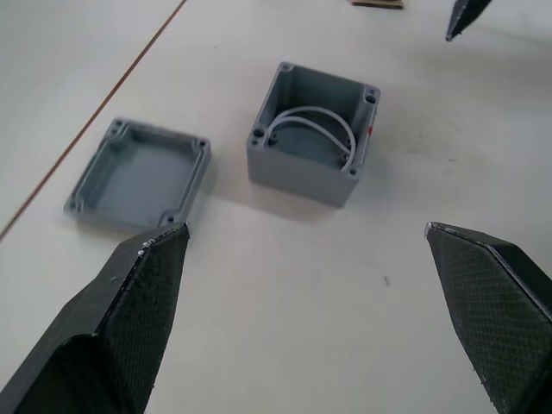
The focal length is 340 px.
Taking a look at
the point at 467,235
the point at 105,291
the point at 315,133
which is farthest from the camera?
the point at 315,133

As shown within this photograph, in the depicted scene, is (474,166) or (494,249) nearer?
(494,249)

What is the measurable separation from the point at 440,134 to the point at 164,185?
21.4 cm

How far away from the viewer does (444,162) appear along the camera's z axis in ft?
0.840

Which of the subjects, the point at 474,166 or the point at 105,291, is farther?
the point at 474,166

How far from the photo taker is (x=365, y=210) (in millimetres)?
233

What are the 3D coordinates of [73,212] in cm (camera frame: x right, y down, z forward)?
(-12.3, 0.5, 20.6)

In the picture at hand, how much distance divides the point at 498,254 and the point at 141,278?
75 mm

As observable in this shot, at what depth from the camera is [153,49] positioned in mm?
287

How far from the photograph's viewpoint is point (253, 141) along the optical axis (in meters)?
0.200

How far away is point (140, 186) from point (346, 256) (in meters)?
0.143

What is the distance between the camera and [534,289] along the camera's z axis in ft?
0.205

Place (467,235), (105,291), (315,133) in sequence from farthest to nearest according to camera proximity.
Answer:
(315,133) > (467,235) > (105,291)

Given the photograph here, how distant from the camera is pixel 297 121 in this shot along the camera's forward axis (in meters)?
0.244

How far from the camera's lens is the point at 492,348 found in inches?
2.81

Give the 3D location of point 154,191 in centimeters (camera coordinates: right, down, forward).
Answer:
(-8.0, -0.9, 22.6)

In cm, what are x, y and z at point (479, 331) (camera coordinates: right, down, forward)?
(4.6, 2.9, 7.6)

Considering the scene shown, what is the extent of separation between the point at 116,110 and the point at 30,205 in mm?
90

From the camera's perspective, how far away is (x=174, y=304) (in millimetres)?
89

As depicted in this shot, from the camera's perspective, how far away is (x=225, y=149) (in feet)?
0.815

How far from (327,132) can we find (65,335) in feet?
0.701
